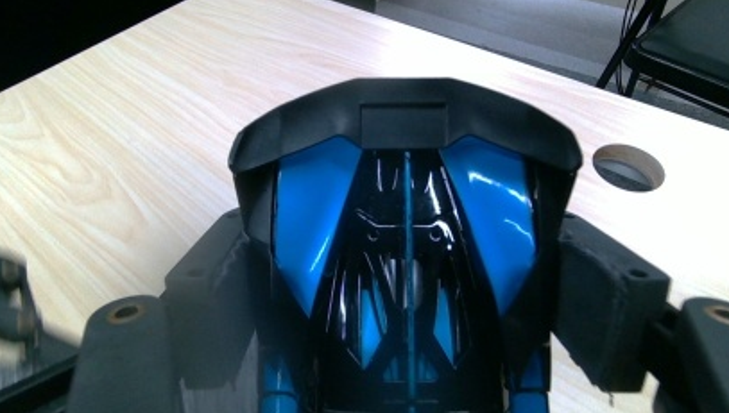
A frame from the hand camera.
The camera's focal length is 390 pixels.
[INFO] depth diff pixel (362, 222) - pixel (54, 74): -347 millimetres.
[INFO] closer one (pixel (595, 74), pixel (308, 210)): Pixel (308, 210).
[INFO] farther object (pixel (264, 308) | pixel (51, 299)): Pixel (51, 299).
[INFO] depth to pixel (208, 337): 63 millimetres.
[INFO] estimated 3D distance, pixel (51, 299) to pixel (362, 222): 283 millimetres.
